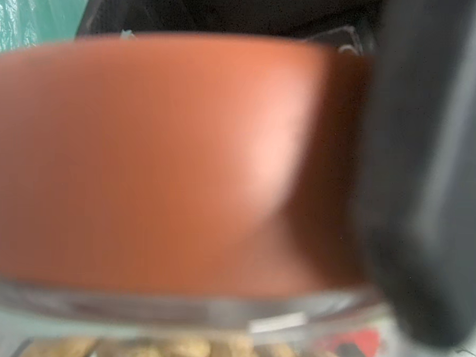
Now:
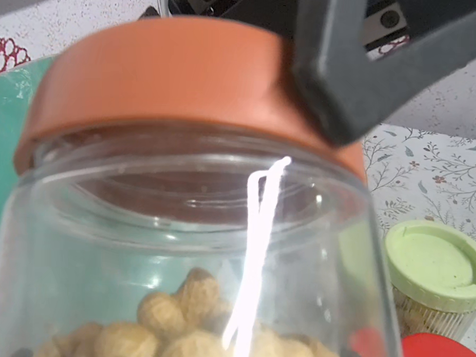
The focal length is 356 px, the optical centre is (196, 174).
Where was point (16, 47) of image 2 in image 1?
out of view
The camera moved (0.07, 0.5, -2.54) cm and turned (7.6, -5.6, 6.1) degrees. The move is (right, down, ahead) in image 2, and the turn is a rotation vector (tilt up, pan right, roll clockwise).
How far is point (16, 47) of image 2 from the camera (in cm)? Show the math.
Same point in image 1: out of view, so can't triangulate
Estimated depth: about 54.2 cm
